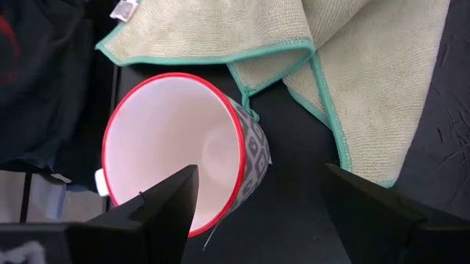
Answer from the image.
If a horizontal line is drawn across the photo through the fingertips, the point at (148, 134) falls above it.
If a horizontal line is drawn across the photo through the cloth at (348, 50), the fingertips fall below it.
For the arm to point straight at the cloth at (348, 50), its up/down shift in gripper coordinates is 5.1 cm up.
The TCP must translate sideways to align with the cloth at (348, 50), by 7.6 cm to the right.
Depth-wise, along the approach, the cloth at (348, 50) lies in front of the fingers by 9.8 cm.
